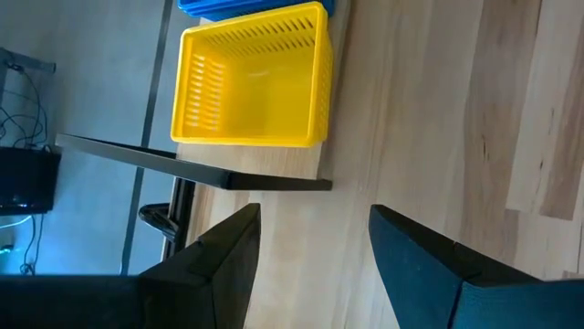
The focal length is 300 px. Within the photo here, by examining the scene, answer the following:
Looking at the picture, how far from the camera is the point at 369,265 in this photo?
12.03 inches

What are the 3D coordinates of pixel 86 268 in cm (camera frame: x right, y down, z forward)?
(-140.7, 68.2, 197.8)

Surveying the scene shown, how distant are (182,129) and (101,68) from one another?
2.216m

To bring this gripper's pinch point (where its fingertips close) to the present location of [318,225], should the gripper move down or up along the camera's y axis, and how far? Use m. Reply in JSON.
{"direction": "down", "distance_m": 0.046}

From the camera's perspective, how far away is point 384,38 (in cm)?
31.3

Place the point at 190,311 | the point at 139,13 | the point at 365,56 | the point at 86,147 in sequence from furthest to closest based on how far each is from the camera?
the point at 139,13 > the point at 365,56 > the point at 86,147 > the point at 190,311

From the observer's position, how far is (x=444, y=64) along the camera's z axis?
28.4cm

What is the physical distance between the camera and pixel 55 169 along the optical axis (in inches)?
85.24

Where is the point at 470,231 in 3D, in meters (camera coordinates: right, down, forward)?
(0.160, 0.058, 0.266)

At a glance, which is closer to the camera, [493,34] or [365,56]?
[493,34]

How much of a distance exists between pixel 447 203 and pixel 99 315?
0.294m

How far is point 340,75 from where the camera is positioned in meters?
0.333

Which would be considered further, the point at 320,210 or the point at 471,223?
the point at 320,210

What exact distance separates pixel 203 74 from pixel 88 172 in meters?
2.168

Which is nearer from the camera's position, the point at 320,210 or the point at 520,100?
the point at 520,100

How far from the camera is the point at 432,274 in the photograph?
0.068 metres

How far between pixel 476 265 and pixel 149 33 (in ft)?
7.132

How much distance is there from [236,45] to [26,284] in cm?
30.8

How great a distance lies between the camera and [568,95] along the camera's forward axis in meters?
0.241

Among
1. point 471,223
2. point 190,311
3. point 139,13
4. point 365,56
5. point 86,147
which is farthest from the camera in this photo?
point 139,13

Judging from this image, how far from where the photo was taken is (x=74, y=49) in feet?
7.228

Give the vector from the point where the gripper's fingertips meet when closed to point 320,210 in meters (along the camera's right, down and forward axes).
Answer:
(0.020, 0.030, 0.224)

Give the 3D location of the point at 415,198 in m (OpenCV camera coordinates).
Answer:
(0.119, 0.031, 0.289)

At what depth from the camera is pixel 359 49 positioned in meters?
0.325

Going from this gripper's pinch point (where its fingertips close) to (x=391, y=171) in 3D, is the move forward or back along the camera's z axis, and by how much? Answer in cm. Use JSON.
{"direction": "forward", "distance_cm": 19.1}

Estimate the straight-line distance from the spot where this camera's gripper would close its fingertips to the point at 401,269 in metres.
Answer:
0.035

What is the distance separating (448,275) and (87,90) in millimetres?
2593
